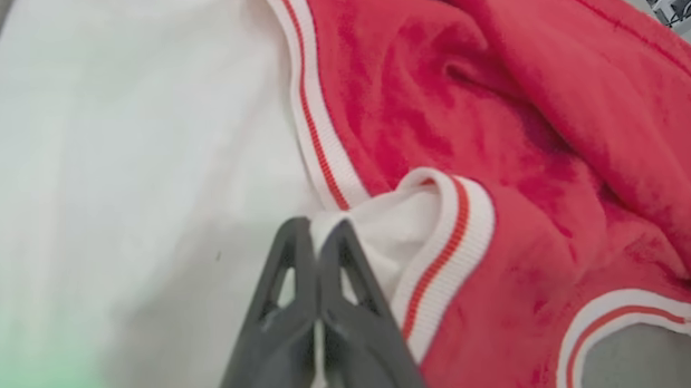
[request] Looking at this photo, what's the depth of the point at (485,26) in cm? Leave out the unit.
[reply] 18.8
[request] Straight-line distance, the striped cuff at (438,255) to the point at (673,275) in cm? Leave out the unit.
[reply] 20.4
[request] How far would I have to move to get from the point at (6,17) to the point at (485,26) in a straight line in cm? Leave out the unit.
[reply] 14.4
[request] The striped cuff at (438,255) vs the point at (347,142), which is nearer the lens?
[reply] striped cuff at (438,255)
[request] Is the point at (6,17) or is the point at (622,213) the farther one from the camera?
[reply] point at (622,213)
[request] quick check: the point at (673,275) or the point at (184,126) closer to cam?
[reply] point at (184,126)
